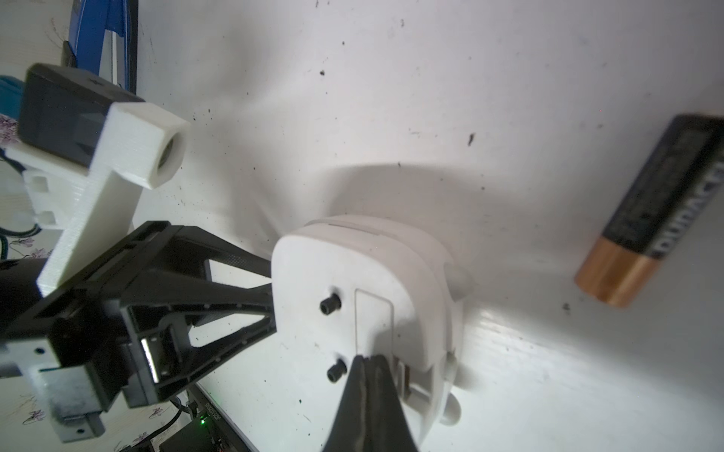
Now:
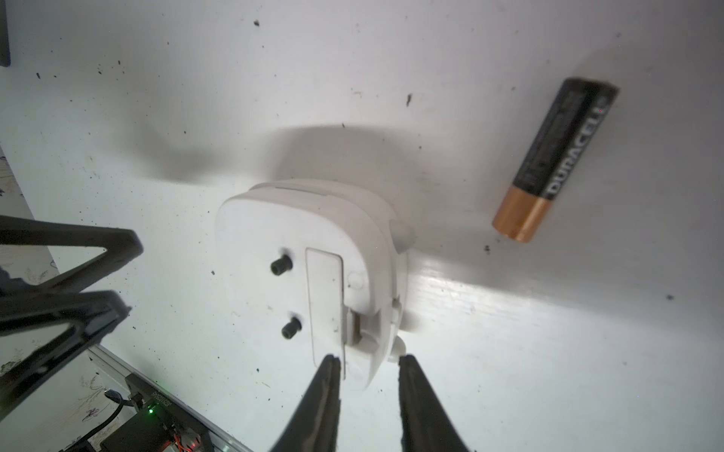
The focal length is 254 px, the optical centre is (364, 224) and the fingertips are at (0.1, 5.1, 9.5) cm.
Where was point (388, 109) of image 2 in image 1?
[448, 149]
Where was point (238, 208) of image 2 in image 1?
[293, 244]
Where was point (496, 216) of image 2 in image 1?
[580, 271]
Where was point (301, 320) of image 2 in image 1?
[347, 363]
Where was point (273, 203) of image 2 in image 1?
[326, 241]
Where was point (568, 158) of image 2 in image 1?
[685, 210]
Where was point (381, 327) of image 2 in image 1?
[433, 384]
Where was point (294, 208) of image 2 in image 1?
[346, 248]
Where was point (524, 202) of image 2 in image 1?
[619, 258]
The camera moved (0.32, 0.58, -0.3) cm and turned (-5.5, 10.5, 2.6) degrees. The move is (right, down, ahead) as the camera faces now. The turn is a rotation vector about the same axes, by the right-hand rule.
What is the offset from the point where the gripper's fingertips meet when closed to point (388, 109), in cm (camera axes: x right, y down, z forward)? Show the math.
Same point in image 1: (448, 149)
Lens distortion: small, but non-square pixels can throw off triangulation
Depth by eye: about 10.7 cm
Right of the camera: about 1.0 cm
Down from the camera: about -4.5 cm
From the fingertips = (right, down, depth) - fingertips = (1.0, -4.5, 10.7) - (0.1, 5.1, 9.5) = (0.9, -9.6, 1.2) cm
Would the fingertips close on that exact spot? no
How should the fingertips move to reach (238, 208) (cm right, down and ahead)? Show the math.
Same point in image 1: (293, 244)
Lens distortion: small, but non-square pixels can throw off triangulation
Depth by eye: about 10.9 cm
Right of the camera = (x - centre x) * depth / focal length = (238 - 364) * 10.9 / 254 = -5.4 cm
Down from the camera = (y - centre y) * depth / focal length = (208 - 224) * 10.9 / 254 = -0.7 cm
From the fingertips = (right, down, depth) - fingertips = (-5.4, -0.7, 10.9) - (0.1, 5.1, 9.5) = (-5.5, -5.8, 1.4) cm
Would the fingertips close on that exact spot? no
